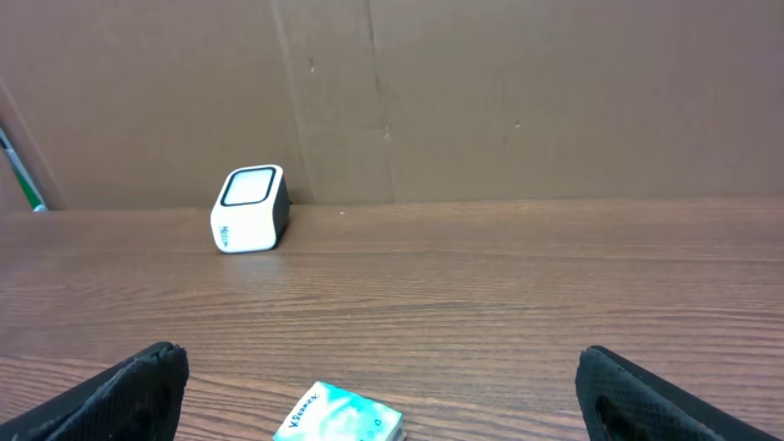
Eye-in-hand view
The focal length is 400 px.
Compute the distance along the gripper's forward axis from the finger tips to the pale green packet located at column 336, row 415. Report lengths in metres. Approx. 0.114 m
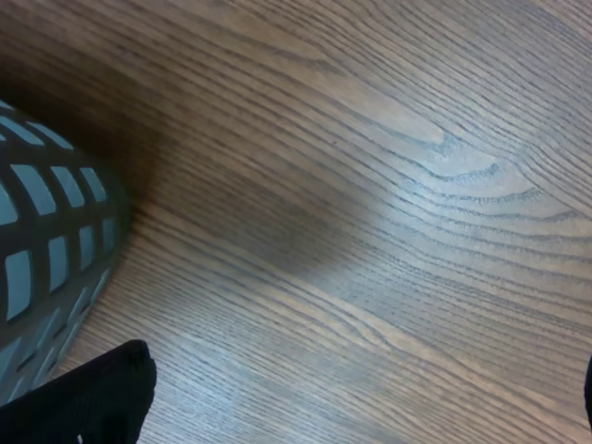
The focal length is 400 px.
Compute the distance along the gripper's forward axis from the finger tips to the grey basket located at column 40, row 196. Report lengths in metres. Approx. 0.056 m
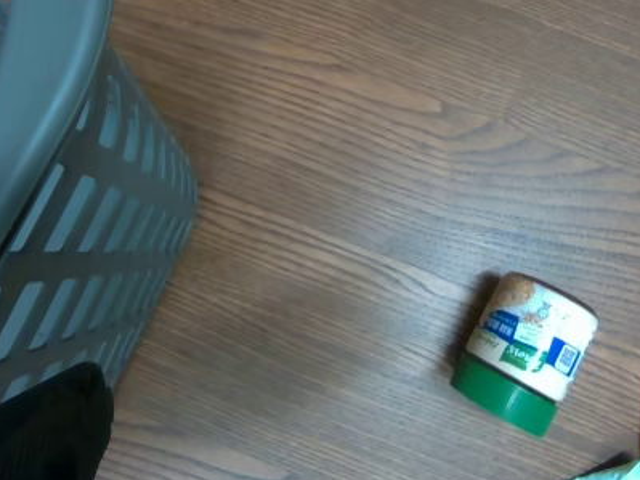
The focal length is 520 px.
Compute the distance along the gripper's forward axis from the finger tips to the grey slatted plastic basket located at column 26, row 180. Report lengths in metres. Approx. 0.020 m
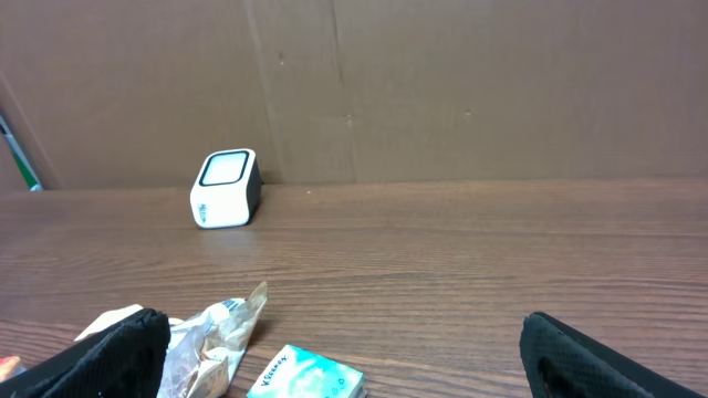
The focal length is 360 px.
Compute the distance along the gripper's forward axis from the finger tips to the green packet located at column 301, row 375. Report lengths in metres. Approx. 0.114 m
